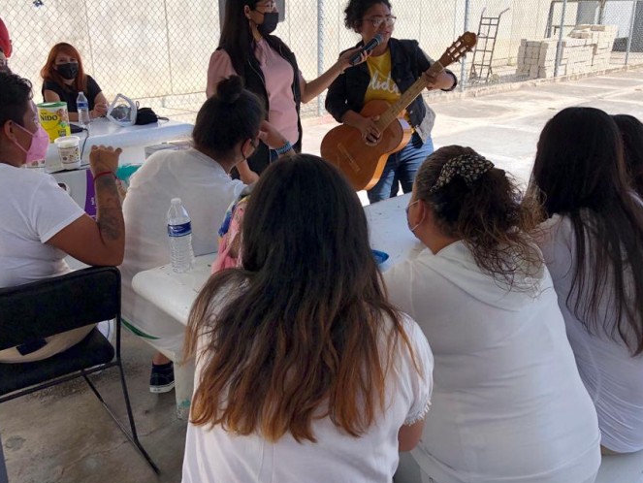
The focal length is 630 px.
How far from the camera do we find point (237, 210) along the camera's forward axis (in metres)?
1.69

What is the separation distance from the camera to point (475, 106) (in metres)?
10.3

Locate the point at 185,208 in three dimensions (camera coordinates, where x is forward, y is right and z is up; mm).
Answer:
(2121, -456, 112)

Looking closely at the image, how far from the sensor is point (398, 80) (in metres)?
3.34

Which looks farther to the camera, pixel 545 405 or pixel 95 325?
pixel 95 325

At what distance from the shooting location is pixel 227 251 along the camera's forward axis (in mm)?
1600

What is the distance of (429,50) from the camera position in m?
12.6

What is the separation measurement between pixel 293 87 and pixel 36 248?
1.83m

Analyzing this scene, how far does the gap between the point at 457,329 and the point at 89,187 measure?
97.8 inches

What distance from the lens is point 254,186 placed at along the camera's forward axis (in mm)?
1131

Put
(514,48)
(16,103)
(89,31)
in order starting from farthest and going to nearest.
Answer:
(514,48), (89,31), (16,103)

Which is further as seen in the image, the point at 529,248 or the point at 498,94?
the point at 498,94

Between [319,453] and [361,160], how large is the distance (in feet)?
8.57

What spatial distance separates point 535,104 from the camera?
10.5 metres

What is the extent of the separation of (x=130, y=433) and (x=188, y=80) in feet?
25.1

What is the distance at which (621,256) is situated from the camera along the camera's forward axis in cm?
151

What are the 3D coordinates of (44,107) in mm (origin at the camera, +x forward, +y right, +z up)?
(3381, -1490, 722)

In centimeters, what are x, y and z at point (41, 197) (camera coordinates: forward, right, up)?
(182, -81, 13)

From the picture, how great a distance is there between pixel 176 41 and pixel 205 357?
8718mm

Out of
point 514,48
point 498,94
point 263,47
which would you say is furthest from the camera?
point 514,48

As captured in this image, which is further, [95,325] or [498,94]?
[498,94]

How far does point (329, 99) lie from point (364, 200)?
1790mm

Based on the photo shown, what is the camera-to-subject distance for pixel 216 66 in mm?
3119
